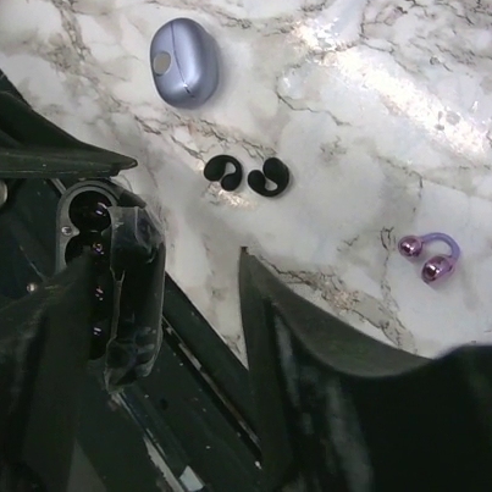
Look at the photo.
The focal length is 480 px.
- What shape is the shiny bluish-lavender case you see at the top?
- A rounded oval
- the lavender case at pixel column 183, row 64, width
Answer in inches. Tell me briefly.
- I'd estimate 1.8 inches.
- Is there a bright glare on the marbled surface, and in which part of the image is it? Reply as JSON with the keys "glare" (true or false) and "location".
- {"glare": true, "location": "upper right"}
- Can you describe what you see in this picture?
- A marbled white surface holds a shiny bluish-lavender case, two small black curved earbud-like pieces and a purple clip-shaped piece, with dark gripper parts and an open case with a clear wrapping at the left and bottom.
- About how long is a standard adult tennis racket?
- A standard adult tennis racket is about 69 centimetres (27 inches) long.
